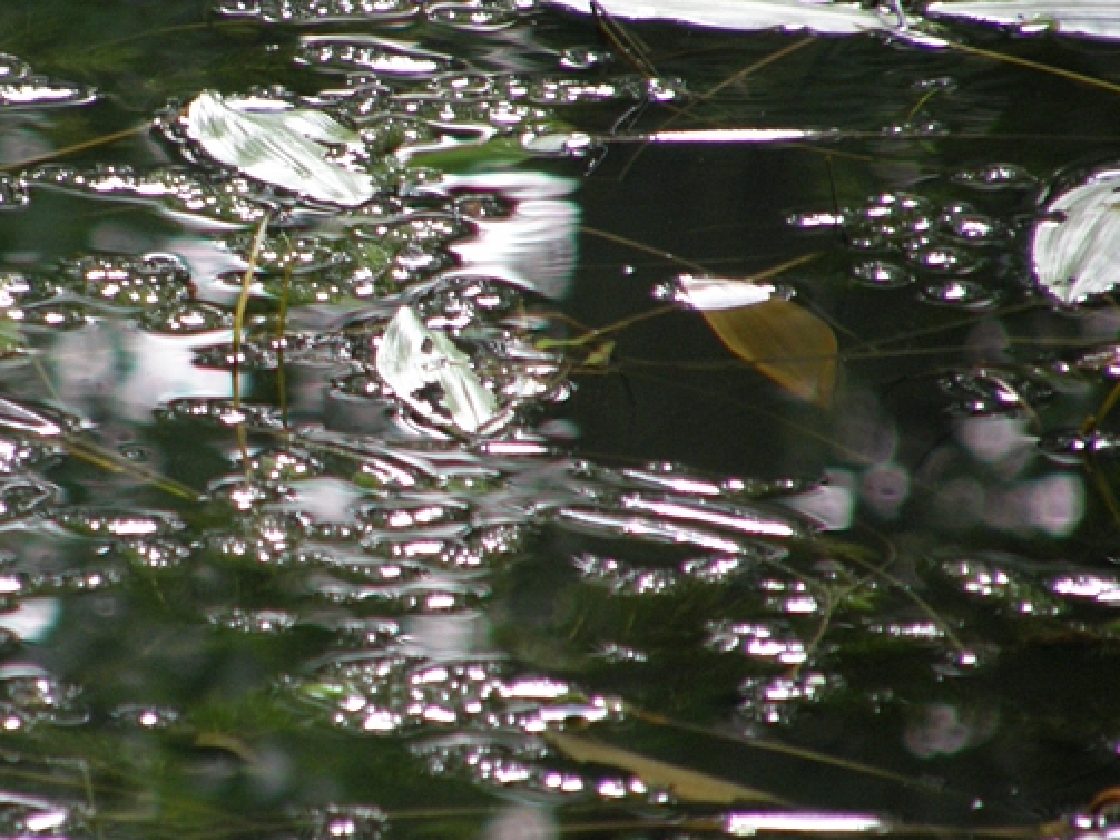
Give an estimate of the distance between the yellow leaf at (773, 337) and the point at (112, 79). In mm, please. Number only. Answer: 248
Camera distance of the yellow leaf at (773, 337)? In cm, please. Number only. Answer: 79.8
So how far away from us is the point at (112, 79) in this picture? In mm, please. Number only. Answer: 916
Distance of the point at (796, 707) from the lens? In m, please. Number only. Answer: 0.701
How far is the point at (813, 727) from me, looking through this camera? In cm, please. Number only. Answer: 69.6
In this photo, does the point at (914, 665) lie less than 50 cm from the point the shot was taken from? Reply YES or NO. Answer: NO.
